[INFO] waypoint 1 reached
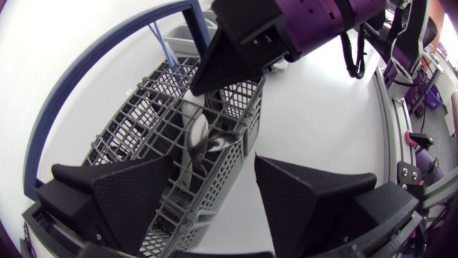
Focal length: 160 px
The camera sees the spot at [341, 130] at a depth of 240mm.
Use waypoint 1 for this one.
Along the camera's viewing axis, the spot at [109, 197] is 42mm out.
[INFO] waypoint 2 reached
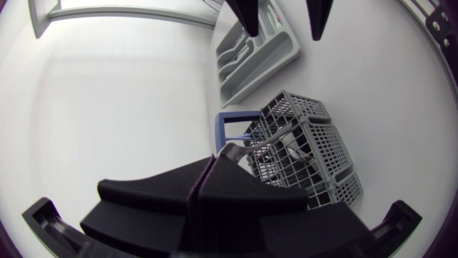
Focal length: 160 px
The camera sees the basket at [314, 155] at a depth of 183mm.
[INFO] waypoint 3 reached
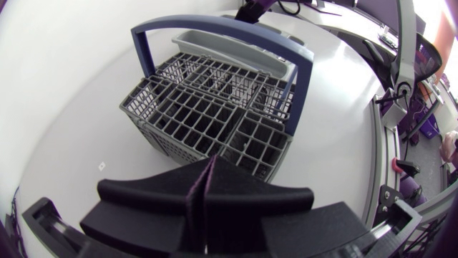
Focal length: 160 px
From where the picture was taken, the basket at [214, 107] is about 188mm away.
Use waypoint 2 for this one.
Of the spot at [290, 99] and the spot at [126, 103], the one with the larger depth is the spot at [126, 103].
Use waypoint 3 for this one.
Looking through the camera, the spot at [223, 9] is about 1010mm away.
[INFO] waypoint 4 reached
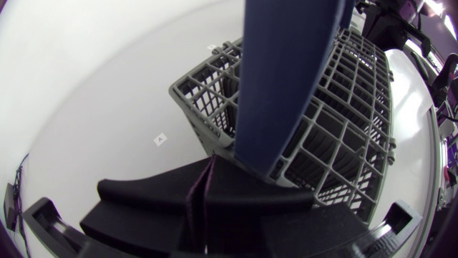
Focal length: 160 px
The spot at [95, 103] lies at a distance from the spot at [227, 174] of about 375mm.
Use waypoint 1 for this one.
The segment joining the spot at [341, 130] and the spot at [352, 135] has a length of 26mm.
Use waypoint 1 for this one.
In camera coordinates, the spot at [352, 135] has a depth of 228mm.
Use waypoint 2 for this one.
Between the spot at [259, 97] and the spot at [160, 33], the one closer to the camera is the spot at [259, 97].
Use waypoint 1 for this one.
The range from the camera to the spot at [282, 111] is 282mm.
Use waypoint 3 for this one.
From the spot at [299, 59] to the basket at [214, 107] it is 113mm.
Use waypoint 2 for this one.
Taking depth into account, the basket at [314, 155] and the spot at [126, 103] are 817mm apart.
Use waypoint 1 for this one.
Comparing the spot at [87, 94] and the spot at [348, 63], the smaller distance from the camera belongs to the spot at [348, 63].
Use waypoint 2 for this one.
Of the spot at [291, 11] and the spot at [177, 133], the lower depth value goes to the spot at [291, 11].
